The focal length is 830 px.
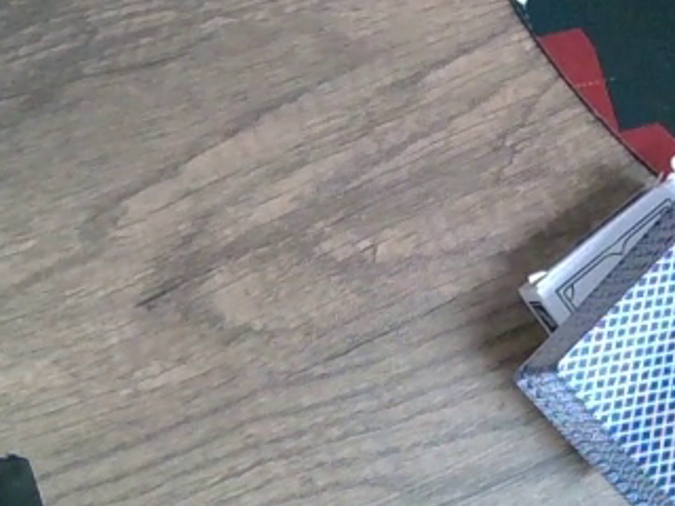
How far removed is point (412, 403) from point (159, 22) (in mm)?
154

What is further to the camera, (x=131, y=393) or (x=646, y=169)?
(x=646, y=169)

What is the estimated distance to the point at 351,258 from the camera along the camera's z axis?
28.1cm

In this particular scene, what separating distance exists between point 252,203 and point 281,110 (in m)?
0.033

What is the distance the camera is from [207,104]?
28.0 cm

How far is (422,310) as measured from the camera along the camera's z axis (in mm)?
282

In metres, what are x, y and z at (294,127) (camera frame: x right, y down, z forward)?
(-0.014, -0.043, 0.282)

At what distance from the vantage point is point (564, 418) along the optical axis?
0.847 feet

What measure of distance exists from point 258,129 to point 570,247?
11.7 centimetres

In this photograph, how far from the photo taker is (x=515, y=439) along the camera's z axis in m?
0.282

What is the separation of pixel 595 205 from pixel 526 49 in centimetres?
6.2

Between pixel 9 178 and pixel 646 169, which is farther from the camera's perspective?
pixel 646 169

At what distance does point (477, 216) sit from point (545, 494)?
0.322 ft

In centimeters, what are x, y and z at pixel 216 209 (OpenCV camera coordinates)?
(-3.9, -1.5, 27.7)

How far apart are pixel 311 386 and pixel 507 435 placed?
0.069 meters

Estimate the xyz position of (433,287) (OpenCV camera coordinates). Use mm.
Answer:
(33, 12, 283)

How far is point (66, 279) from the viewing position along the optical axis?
0.888ft

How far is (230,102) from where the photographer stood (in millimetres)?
281

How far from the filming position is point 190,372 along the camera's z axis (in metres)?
0.273

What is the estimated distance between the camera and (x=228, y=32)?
0.282m
